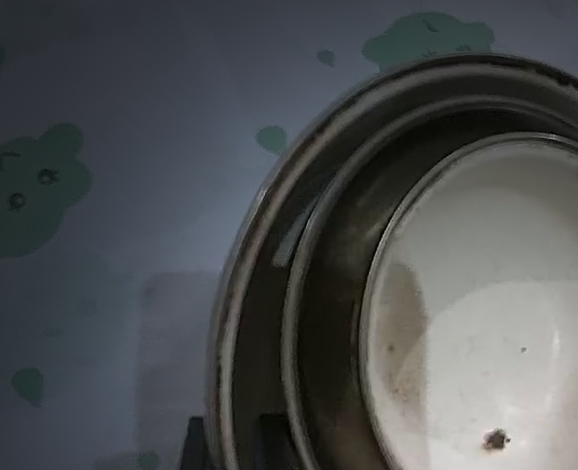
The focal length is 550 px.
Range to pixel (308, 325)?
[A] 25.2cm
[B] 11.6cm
B
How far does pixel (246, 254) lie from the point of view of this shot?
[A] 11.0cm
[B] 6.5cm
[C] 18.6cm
A
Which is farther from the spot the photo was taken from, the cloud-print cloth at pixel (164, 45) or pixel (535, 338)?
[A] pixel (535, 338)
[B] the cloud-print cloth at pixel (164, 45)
B
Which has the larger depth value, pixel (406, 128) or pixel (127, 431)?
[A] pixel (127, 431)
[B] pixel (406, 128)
A
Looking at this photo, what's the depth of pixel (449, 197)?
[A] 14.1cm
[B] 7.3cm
A
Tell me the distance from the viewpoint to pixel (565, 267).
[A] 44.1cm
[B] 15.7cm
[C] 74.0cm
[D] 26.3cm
B
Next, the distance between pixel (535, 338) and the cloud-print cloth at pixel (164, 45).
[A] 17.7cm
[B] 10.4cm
A
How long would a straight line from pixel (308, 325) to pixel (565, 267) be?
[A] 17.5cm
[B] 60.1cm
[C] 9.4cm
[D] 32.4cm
C
